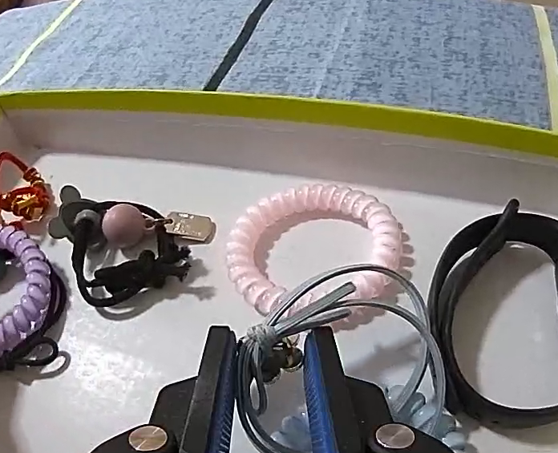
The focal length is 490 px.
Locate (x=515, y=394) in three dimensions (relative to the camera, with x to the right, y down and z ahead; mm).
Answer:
(65, 46, 119)

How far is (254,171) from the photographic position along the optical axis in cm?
18.1

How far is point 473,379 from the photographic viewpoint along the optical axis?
124 millimetres

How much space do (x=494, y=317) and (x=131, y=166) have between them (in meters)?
0.148

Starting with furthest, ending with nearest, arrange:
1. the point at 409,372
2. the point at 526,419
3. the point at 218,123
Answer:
the point at 218,123
the point at 409,372
the point at 526,419

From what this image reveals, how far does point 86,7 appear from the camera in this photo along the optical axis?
305mm

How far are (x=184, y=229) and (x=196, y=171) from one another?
0.031 m

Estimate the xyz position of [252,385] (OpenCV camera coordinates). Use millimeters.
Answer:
(-7, 41, 124)

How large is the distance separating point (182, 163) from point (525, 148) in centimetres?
12.6

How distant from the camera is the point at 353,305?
5.29 inches

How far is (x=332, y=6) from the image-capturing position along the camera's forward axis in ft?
0.812

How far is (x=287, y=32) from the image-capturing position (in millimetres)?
237

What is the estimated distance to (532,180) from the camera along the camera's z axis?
5.68 inches

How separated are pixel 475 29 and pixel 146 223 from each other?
181mm

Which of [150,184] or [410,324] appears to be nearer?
[410,324]

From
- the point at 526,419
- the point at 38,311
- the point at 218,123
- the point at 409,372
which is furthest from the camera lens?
the point at 218,123

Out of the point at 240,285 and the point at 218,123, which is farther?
the point at 218,123

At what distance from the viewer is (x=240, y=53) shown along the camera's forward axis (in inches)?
9.21

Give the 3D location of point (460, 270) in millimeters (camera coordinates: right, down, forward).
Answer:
(50, 12, 129)

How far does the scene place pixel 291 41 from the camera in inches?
9.13

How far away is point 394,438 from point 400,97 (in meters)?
0.151

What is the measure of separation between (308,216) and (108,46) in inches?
7.10

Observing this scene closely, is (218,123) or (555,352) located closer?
(555,352)
